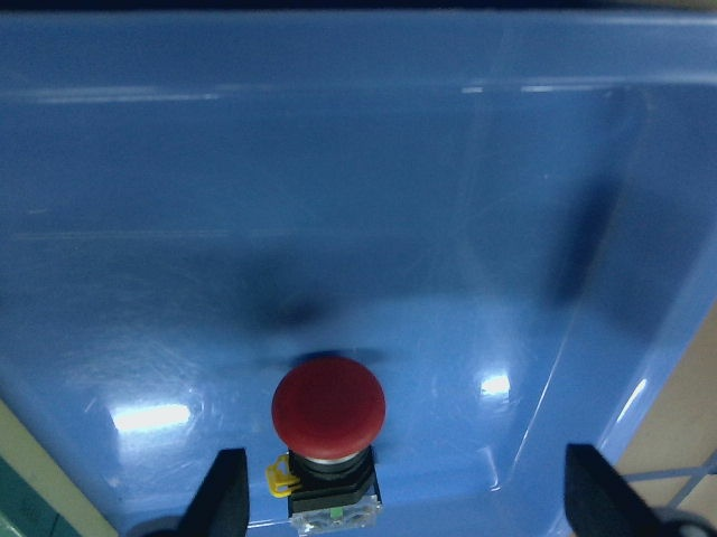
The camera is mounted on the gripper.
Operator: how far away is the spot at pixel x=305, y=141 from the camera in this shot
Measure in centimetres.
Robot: 13.9 centimetres
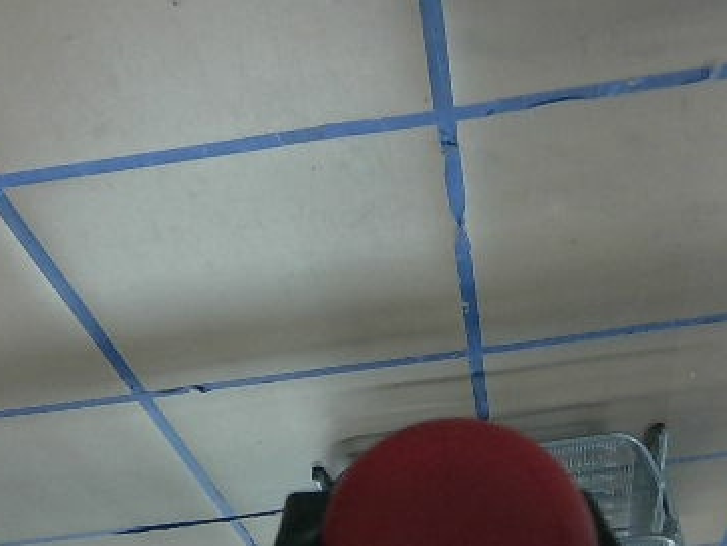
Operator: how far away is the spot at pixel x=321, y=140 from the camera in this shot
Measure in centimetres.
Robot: 47.4 centimetres
